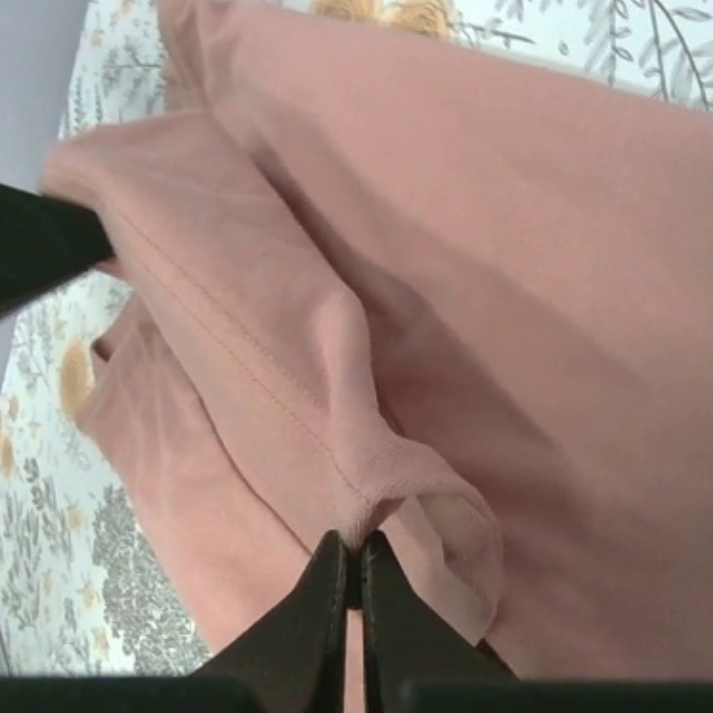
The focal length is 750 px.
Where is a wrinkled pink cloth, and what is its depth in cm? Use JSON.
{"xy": [627, 354], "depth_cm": 16.3}
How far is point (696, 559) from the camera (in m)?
0.149
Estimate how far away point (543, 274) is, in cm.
17.9
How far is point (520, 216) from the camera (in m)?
0.185
